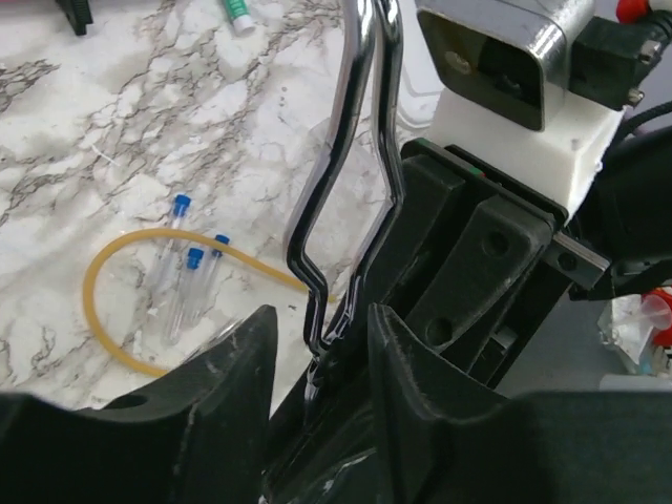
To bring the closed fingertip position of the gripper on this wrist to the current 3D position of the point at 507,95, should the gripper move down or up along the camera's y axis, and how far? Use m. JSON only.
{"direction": "up", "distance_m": 0.067}

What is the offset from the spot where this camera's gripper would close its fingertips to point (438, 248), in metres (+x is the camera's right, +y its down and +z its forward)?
(0.038, -0.022, 0.004)

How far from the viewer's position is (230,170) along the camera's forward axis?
438 millimetres

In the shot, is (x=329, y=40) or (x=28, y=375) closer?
(x=28, y=375)

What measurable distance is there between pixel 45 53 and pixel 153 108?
0.282ft

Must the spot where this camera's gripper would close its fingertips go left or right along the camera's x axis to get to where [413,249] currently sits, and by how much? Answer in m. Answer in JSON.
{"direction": "right", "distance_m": 0.029}

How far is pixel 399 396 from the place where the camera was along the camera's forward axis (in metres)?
0.081

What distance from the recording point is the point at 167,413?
6.3cm

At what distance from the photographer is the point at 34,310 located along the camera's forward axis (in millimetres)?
334

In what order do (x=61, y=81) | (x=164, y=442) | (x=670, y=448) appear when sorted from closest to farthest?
(x=670, y=448) → (x=164, y=442) → (x=61, y=81)

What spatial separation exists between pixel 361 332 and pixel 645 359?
89.9 centimetres

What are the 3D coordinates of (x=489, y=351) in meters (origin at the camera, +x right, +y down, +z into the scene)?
(0.056, 0.036, 0.165)

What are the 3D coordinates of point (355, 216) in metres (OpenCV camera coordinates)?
(0.022, -0.040, 0.515)

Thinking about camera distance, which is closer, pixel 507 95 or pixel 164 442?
pixel 164 442

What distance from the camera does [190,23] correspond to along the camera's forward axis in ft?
1.433

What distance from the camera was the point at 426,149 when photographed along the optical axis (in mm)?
156

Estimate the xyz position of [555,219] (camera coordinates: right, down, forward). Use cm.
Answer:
(7.0, -1.0, 14.3)

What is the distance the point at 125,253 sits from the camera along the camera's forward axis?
1.228 feet

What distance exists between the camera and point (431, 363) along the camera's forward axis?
0.305ft

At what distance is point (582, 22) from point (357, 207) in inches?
16.20

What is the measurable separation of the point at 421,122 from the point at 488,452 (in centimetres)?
58.3

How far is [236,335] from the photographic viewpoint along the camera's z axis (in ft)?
0.368

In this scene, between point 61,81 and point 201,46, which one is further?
point 201,46

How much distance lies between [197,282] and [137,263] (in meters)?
0.053

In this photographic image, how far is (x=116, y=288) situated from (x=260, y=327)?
29.2 cm

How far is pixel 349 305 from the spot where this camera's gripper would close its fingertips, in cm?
1.3

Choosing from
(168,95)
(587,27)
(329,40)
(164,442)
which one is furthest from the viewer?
(329,40)
